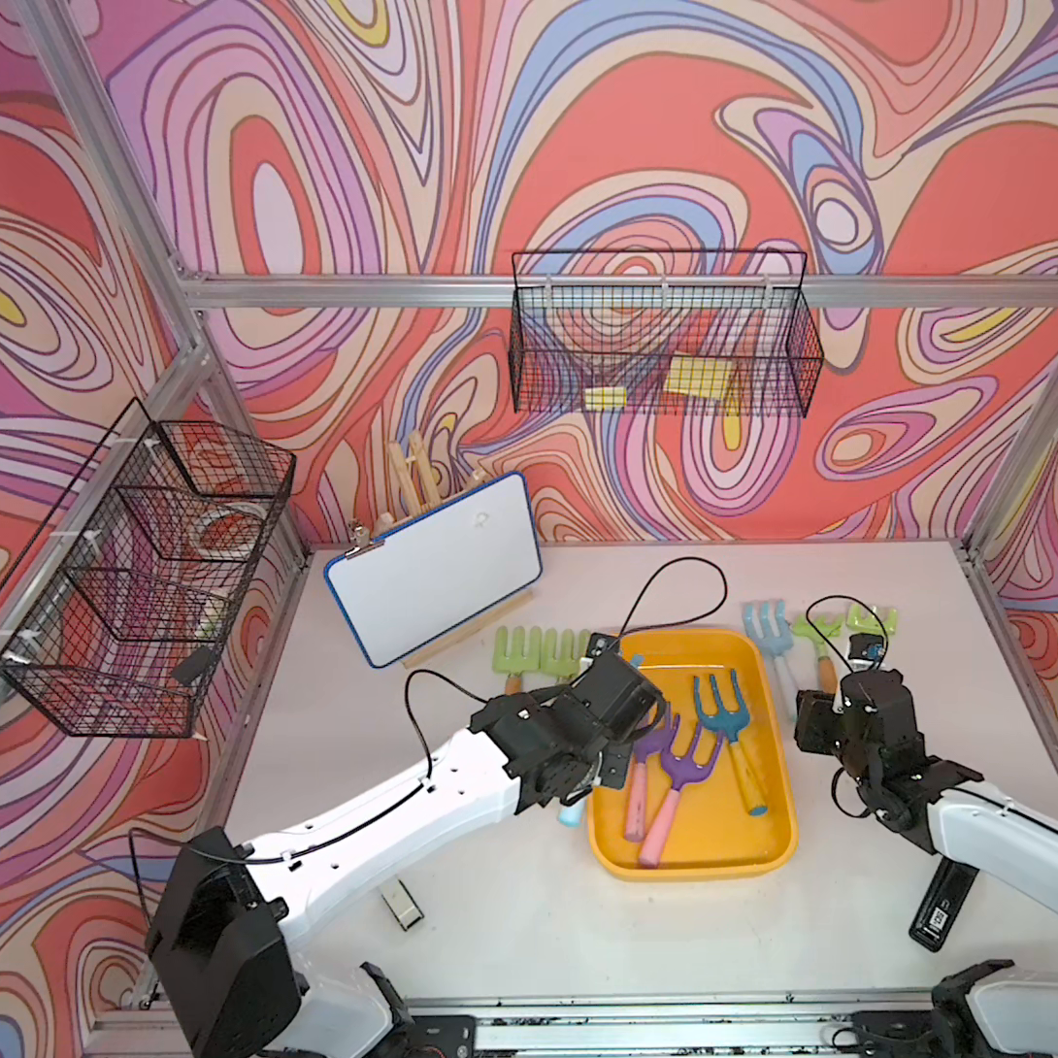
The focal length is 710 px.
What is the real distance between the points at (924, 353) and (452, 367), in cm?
67.2
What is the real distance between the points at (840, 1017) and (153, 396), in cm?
108.4
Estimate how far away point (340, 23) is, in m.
0.728
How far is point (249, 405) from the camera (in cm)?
104.6
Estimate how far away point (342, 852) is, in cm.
45.3
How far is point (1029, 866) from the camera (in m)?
0.528
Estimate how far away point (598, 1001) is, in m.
0.805
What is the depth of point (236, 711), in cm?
107.0
